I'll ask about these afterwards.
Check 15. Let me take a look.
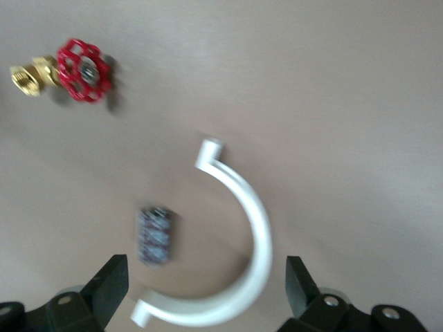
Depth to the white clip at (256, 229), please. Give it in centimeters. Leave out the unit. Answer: 23.0
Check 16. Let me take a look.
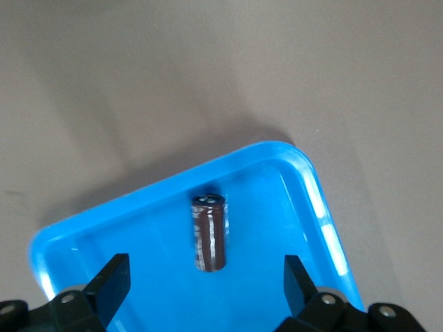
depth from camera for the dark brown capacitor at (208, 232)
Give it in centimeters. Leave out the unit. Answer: 21.9
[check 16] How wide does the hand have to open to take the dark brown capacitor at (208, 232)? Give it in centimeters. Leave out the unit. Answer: 2.6
